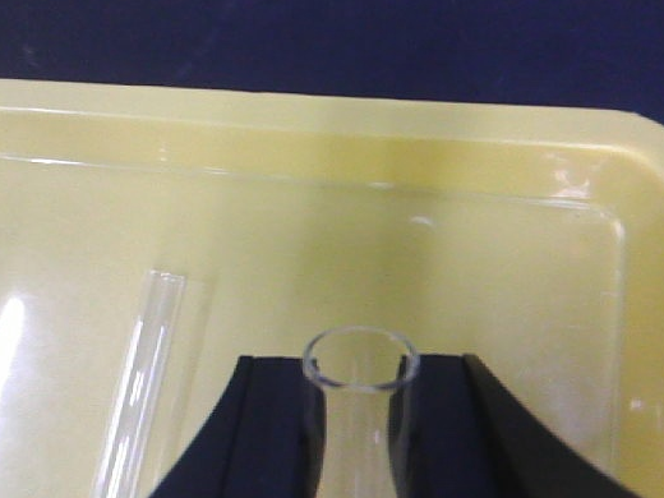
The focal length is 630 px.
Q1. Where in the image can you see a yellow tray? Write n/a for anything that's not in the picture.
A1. x=483, y=176

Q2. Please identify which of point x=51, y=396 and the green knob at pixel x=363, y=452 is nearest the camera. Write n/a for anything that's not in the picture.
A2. n/a

